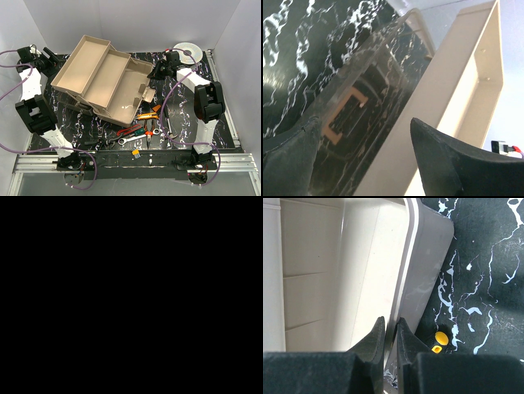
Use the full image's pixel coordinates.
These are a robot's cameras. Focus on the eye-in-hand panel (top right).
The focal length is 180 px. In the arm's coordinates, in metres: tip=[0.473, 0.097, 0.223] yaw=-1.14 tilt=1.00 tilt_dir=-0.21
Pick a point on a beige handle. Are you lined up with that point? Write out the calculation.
Beige handle: pixel (340, 106)
Spot straight below the gripper: (285, 98)
Error right in the image ≈ 0.109 m
Error up in the image ≈ -0.027 m
Image right, in the arm's axes = (cos(yaw), sin(yaw)) = (cos(-1.14), sin(-1.14)) = (0.418, -0.909)
Image up, in the arm's axes = (-sin(yaw), cos(yaw)) = (0.909, 0.418)
Move = error right × image right + error up × image up = 0.109 × (0.418, -0.909) + (-0.027) × (0.909, 0.418) = (0.021, -0.110) m
Target = tip + move = (0.473, 0.097) + (0.021, -0.110) = (0.494, -0.013) m
Length of the move = √(0.021² + (-0.110)²) = 0.112 m
Lined up (within 0.02 m)? 0.112 ≥ 0.02, so no
